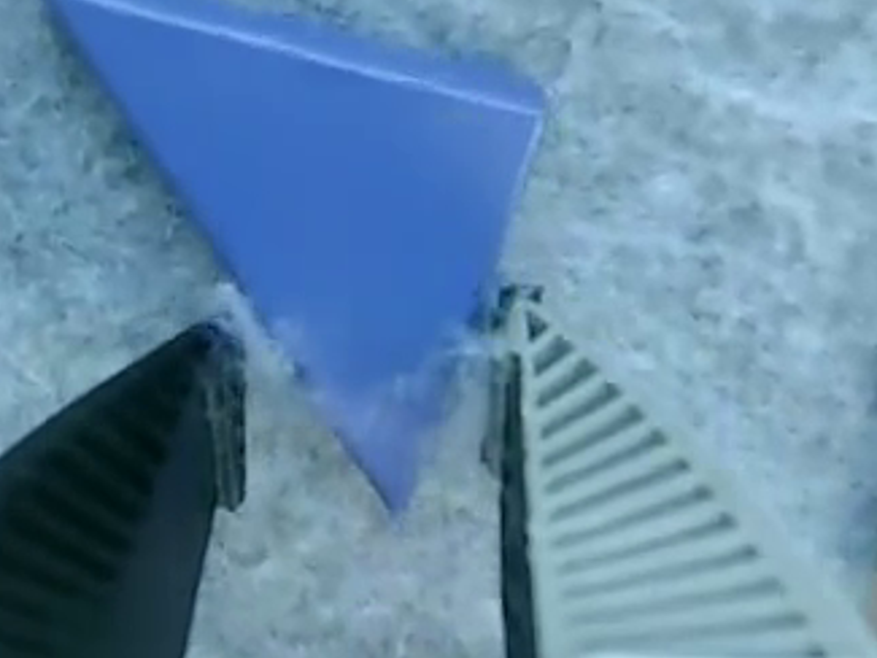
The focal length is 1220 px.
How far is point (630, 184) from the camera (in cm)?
11.8
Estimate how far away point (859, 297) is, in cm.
12.2
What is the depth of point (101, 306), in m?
0.124
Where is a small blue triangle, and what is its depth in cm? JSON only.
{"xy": [349, 168], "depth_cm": 10.9}
